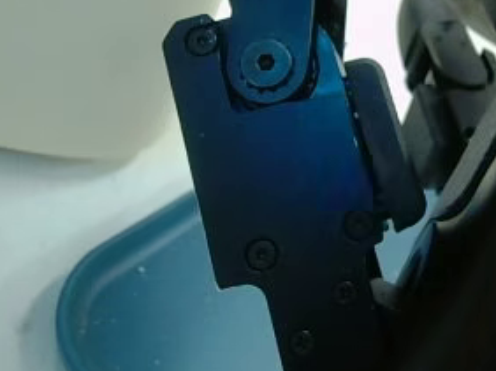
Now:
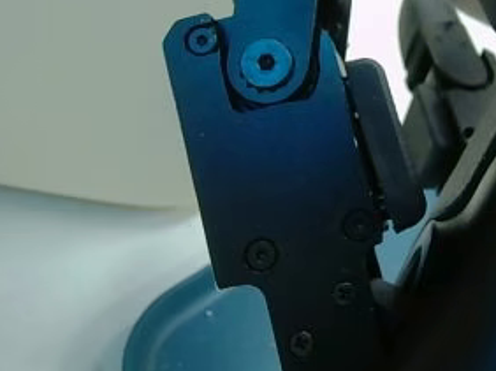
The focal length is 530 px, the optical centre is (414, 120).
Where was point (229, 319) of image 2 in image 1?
[162, 274]
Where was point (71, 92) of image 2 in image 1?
out of view
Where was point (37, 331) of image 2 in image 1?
out of view
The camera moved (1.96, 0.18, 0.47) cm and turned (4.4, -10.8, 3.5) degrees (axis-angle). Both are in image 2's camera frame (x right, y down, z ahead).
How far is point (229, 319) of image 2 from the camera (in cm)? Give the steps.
In image 1: (162, 274)
Lens distortion: small
With the camera's turn undone = (162, 274) rotated by (-4.4, 10.8, -3.5) degrees = (281, 319)
Parallax in x = 281 - 229 = 52 px
Pixels from centre = 281 - 414 = -133 px
Depth = (focal length × move right - pixels from centre × move ahead) / parallax = (530 × 1.96 - (-133) × 0.47) / 52 = (1038.8 - (-62.51)) / 52 = 1101.31 / 52 = 21.2 cm
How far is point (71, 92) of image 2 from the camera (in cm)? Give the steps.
In image 1: out of view, so can't triangulate
Estimated depth ≈ 19.0 cm
